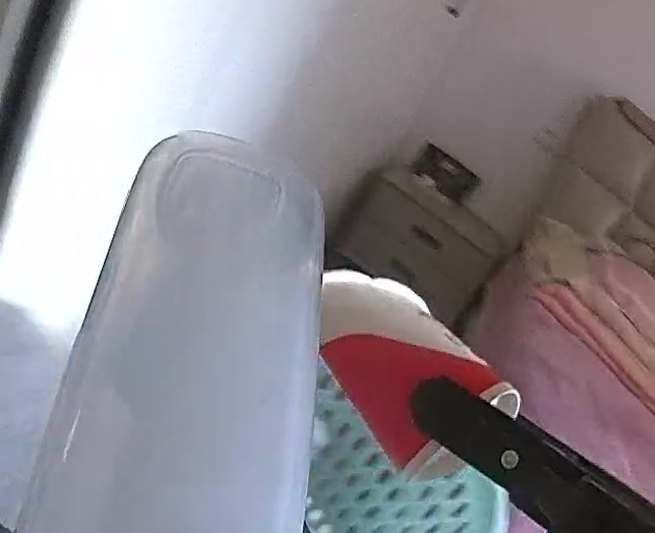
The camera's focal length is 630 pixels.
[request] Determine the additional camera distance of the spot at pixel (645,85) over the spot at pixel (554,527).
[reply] about 1.948 m
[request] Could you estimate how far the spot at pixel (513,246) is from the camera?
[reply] about 2.342 m
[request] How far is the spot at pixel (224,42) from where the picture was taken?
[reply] about 0.800 m
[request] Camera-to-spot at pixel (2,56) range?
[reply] about 0.499 m
